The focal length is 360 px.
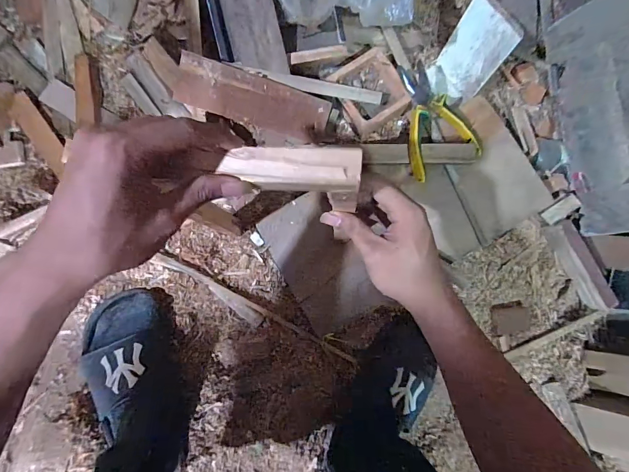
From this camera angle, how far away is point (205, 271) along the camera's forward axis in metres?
0.523

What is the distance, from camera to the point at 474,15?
49.2 cm

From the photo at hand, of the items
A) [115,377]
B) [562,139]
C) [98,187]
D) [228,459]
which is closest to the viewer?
[98,187]

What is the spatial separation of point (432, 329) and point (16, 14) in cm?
68.2

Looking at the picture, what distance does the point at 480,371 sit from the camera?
12.59 inches

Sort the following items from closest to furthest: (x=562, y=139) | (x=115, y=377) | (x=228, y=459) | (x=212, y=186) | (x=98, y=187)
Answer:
(x=98, y=187), (x=212, y=186), (x=115, y=377), (x=228, y=459), (x=562, y=139)

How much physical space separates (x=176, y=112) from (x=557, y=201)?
1.952ft

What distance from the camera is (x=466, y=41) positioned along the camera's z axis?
0.522 metres

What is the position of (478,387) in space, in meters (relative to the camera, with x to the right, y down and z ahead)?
(0.147, 0.135, 0.321)

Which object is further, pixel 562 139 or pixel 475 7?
pixel 562 139

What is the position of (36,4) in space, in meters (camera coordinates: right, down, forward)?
(-0.387, -0.323, 0.499)

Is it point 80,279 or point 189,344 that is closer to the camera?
point 80,279

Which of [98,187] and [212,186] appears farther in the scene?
[212,186]

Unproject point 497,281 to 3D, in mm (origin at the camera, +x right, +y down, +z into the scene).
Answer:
(293, 72, 573)

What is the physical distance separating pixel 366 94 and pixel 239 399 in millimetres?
480

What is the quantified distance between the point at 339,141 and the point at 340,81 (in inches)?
3.37

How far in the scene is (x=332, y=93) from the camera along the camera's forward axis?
506 mm

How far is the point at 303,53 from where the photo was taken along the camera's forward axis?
0.488 metres

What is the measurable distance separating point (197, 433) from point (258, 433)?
0.093 m

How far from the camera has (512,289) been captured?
57.6 centimetres

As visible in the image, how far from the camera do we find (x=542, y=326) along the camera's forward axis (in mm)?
572

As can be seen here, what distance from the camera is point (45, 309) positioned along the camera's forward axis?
0.693 feet

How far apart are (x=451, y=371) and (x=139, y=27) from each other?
0.591 meters
